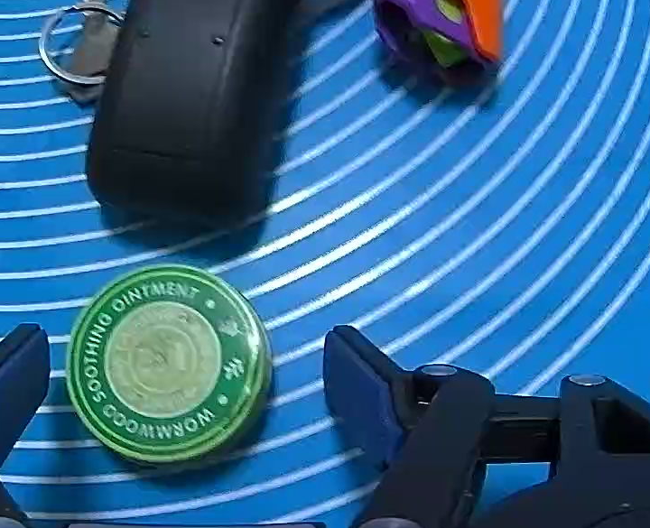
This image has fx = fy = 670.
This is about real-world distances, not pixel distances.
Straight-line distance, point [75, 431] to point [131, 199]: 2.5 inches.
The z-distance from the camera to point [457, 477] is 3.0 inches.
The actual distance between point [443, 306] and point [74, 161] is close to 4.6 inches.
Of point [74, 161] and point [75, 431], the one in front from the camera's view is point [75, 431].
From the lens, point [486, 93] is about 7.7 inches away.
Seen from the camera, of point [580, 70] and point [131, 199] the further one is point [580, 70].
